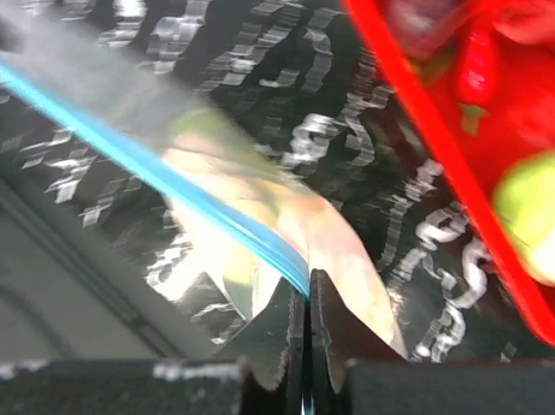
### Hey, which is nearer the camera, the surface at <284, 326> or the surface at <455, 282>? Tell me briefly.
the surface at <284, 326>

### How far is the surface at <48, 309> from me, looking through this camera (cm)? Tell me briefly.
That's 42.0cm.

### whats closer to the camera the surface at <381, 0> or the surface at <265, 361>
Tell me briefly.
The surface at <265, 361> is closest.

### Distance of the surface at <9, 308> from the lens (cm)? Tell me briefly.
About 42.6cm.

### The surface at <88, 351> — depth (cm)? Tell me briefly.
40.7cm or so.

